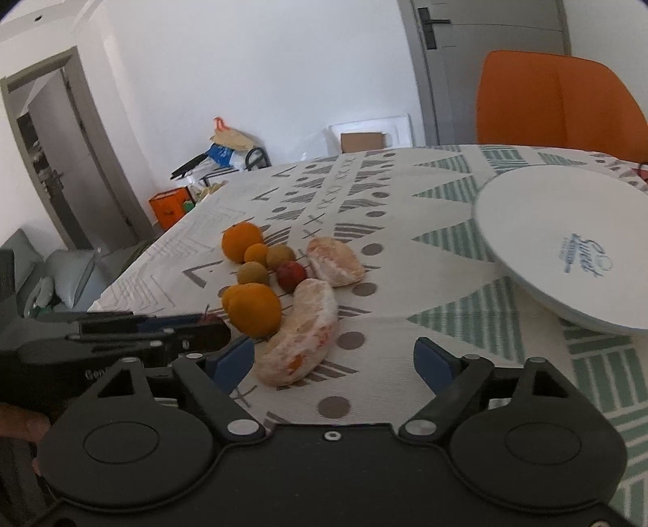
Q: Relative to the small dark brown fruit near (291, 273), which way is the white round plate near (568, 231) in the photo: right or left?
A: right
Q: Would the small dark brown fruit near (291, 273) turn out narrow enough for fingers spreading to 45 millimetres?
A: yes
